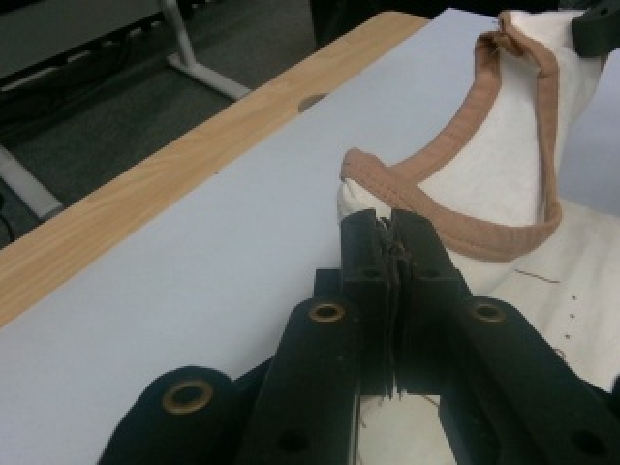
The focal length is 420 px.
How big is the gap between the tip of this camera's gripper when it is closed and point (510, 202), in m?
0.07

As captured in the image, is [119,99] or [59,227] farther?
[119,99]

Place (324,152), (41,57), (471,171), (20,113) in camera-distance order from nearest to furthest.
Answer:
(471,171) → (324,152) → (41,57) → (20,113)

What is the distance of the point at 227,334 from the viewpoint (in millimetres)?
266

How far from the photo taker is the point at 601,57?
18.6cm

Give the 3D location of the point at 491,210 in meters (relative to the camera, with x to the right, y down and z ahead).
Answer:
(0.068, -0.008, 0.153)

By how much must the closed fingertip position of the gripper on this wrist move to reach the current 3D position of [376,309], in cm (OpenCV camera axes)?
(-0.6, 0.7, -3.3)

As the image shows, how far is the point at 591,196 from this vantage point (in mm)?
301

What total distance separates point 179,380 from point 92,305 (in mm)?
267

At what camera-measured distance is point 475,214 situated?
14.9 cm

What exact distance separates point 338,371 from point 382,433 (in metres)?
0.18

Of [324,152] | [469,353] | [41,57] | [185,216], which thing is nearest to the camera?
[469,353]

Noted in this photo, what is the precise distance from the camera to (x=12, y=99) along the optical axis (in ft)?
5.97

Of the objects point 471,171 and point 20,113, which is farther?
point 20,113

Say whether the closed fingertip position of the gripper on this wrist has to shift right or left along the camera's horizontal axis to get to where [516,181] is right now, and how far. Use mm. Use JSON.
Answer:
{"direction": "right", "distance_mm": 63}

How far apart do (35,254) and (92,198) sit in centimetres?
6.7

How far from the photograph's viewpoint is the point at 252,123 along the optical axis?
452 mm

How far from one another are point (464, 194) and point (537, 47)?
7.3 cm

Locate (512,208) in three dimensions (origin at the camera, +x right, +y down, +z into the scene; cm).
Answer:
(7.7, -0.9, 15.5)

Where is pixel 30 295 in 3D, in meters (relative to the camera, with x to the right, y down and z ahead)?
(-0.212, 0.048, 0.336)

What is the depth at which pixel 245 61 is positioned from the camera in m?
1.82

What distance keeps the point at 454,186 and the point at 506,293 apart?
5.28 inches

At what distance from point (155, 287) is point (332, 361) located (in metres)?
0.26

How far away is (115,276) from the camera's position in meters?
0.31

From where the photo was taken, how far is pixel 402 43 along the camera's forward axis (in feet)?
1.60

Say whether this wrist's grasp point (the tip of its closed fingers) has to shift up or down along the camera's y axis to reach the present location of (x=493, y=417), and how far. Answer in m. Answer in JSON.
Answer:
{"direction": "down", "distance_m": 0.017}

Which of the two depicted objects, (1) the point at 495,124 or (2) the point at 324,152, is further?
(2) the point at 324,152
